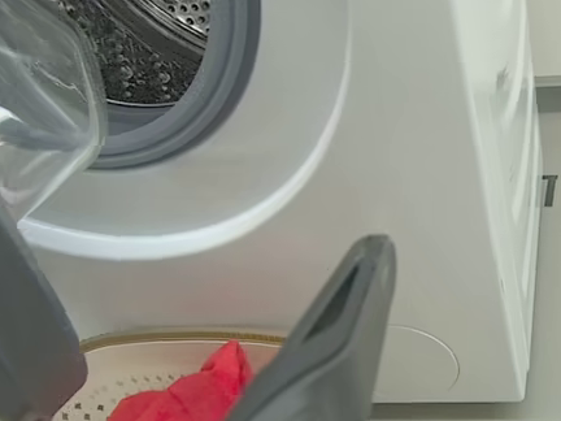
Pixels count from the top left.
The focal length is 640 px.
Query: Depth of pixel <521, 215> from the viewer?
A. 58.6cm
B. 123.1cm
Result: A.
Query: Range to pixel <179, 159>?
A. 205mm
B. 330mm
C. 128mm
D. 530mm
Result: D.
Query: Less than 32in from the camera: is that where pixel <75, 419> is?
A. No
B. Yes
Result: B.
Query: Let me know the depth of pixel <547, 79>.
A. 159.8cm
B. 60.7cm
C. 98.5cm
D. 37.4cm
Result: C.
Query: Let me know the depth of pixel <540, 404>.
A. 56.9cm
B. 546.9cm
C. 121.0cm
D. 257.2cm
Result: A.
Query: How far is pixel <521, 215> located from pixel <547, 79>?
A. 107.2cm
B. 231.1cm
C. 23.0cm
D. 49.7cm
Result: D.
